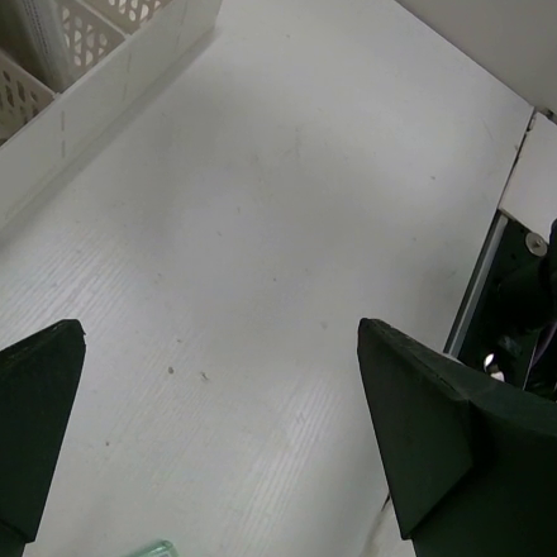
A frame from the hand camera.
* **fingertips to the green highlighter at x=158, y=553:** 25.3 centimetres
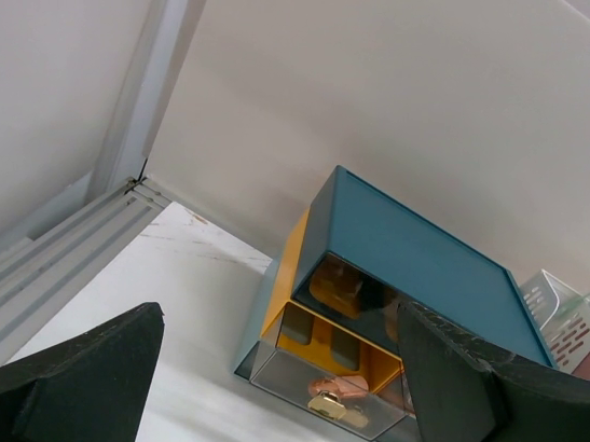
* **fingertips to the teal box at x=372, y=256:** 32.5 centimetres
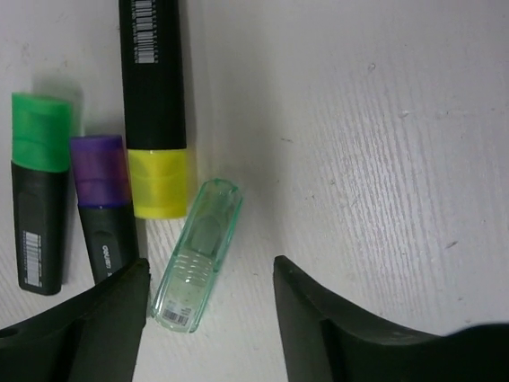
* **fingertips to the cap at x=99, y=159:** 7.0 centimetres
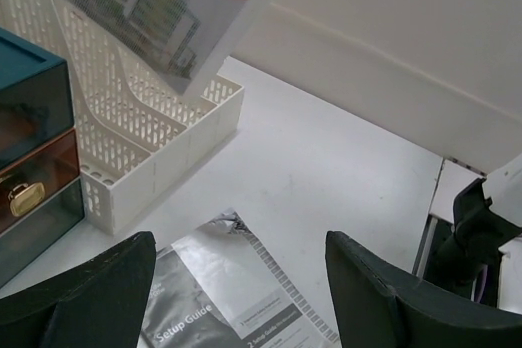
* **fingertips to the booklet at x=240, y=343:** 32.8 centimetres
